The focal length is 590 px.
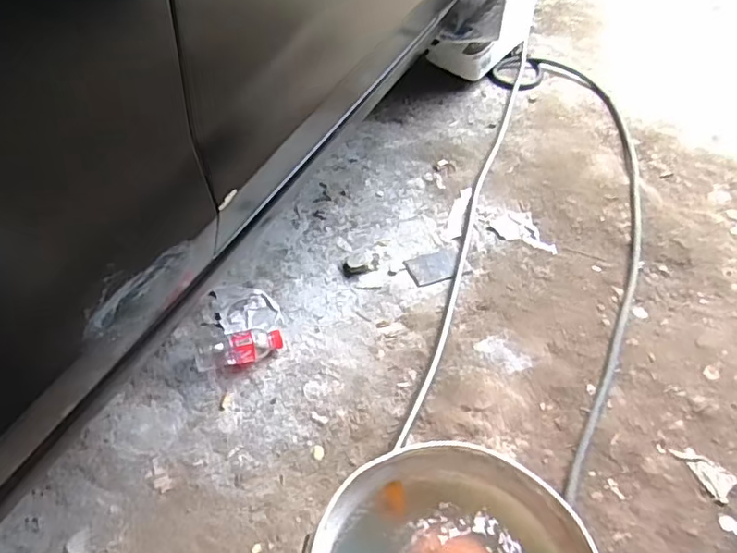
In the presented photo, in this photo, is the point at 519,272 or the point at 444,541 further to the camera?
the point at 519,272

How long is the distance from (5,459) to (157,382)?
0.404m

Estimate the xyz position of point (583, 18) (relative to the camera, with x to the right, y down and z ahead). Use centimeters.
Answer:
(65.2, -78.6, 185.4)

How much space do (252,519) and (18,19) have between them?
0.747 m

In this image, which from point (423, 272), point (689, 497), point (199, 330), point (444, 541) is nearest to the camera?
point (444, 541)

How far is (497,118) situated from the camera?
1451mm

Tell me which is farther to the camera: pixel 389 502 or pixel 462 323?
pixel 462 323

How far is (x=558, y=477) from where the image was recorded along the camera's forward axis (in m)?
0.848

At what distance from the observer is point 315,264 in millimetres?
1095

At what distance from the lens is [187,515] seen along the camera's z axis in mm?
783

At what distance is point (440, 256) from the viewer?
1123mm

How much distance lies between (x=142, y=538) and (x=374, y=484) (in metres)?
0.366

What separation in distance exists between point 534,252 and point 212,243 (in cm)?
71.4

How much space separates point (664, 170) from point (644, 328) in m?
0.489

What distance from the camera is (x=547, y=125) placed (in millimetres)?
1464

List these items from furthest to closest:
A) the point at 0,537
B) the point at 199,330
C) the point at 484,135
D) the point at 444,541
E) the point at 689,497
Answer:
1. the point at 484,135
2. the point at 199,330
3. the point at 689,497
4. the point at 0,537
5. the point at 444,541

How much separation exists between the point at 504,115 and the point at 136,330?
1146 mm

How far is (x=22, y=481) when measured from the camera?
522mm

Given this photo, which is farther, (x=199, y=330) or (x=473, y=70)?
(x=473, y=70)

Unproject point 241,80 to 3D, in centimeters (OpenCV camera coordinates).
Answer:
(-19.7, -30.3, 90.4)

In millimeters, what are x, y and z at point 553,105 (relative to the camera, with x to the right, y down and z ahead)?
(460, -427, 1514)

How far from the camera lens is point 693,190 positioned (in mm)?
1308

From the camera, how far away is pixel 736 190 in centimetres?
131.1
